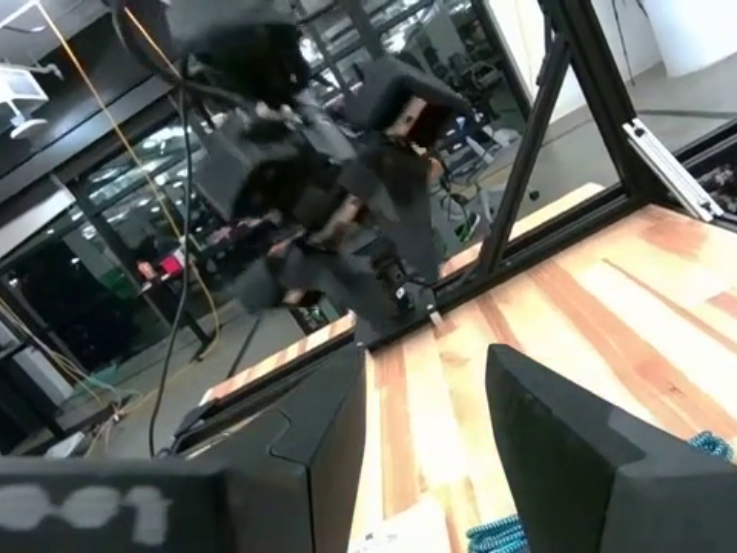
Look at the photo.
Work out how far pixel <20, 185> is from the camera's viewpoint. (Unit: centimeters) 436.8 cm
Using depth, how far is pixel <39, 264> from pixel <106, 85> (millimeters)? 1701 mm
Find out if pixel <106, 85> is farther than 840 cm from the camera no
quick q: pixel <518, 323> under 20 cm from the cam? no
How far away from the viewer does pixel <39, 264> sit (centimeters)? 451.4 cm
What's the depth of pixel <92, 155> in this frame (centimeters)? 439.1 cm
